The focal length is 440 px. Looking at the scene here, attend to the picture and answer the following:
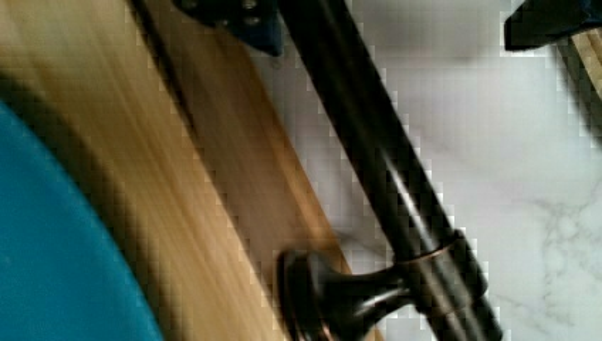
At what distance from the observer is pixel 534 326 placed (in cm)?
22.6

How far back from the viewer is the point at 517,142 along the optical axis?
220 millimetres

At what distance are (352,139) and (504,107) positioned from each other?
0.115 meters

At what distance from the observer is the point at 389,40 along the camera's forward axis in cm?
22.6

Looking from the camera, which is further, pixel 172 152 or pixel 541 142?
pixel 541 142

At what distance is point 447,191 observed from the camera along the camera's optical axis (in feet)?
0.748

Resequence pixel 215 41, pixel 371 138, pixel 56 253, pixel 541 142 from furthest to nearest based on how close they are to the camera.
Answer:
pixel 541 142 → pixel 215 41 → pixel 371 138 → pixel 56 253

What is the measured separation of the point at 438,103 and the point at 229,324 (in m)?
0.161

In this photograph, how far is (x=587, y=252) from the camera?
219 millimetres

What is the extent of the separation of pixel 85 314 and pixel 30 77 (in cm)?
6.1

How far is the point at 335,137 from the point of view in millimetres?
232

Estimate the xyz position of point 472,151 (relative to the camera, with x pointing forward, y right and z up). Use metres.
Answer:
(0.224, 0.084, 0.007)

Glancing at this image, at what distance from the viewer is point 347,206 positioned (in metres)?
0.233

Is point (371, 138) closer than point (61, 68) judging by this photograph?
No

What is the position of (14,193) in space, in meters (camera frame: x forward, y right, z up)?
(0.102, -0.068, -0.007)

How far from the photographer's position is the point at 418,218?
139 mm

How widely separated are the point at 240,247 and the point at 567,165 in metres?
0.182

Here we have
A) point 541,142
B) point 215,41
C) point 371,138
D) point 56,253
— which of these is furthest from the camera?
point 541,142

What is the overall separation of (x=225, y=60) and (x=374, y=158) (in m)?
0.088

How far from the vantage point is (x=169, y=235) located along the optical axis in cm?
11.0

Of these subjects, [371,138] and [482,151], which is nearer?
[371,138]

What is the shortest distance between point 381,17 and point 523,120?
88 millimetres

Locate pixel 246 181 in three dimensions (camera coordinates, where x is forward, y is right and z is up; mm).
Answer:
(148, -21, -5)
